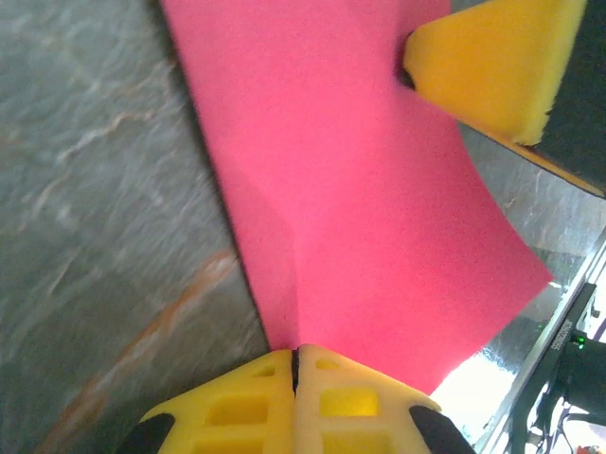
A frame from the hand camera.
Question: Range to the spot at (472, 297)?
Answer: 16.1 cm

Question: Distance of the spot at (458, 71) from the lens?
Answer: 8.8 cm

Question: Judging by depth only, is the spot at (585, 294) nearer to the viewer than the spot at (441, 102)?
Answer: no

